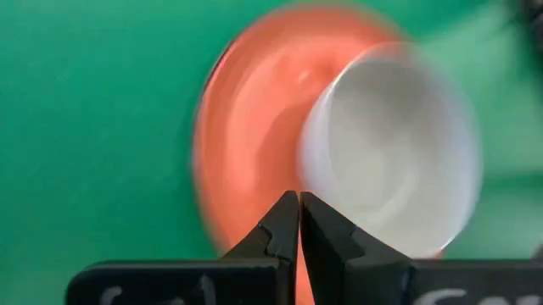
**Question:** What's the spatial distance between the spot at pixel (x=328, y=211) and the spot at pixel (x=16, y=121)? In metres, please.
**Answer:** 0.202 metres

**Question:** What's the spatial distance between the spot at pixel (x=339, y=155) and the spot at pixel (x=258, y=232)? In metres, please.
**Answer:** 0.196 metres

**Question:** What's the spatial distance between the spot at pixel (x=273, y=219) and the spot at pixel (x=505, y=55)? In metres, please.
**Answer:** 0.507 metres

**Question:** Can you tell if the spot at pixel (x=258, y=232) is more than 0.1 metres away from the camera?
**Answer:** nope

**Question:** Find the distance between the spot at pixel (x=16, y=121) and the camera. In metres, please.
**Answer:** 0.171 metres

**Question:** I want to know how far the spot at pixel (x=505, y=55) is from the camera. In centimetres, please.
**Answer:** 40.8 centimetres

